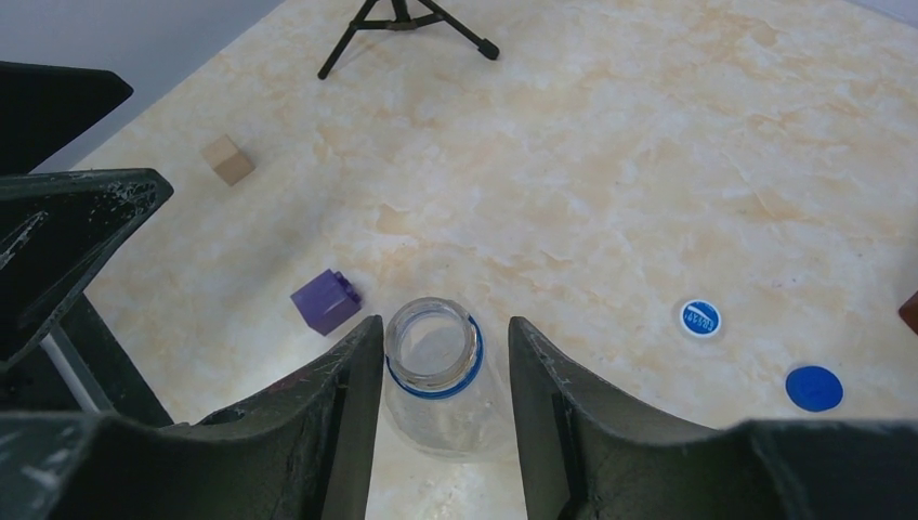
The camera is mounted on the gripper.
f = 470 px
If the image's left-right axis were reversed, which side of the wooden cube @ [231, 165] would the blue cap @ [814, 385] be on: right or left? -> left
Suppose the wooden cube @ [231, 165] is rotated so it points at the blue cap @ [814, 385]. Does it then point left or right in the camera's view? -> right
